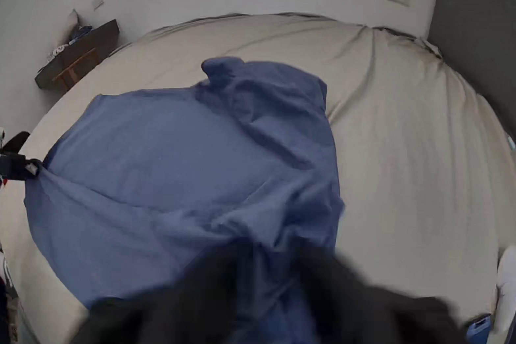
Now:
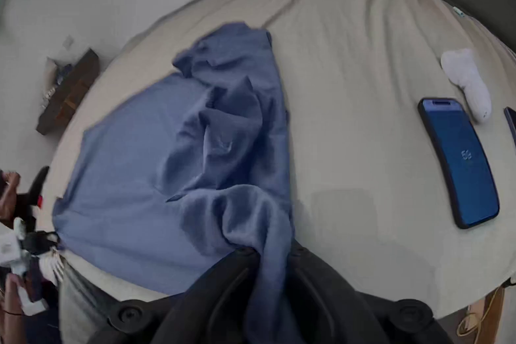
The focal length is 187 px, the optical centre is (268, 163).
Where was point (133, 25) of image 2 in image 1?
[165, 15]
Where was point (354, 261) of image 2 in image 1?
out of view
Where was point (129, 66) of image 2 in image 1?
[137, 71]
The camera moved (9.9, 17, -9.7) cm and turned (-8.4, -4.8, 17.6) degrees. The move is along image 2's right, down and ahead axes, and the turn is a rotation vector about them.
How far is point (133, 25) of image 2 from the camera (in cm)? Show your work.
Match in image 1: (165, 15)
Lens distortion: too large to triangulate
Depth by eye ≈ 93.4 cm
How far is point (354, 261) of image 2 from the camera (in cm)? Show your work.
Match in image 1: out of view, so can't triangulate
Depth by eye ≈ 12.7 cm
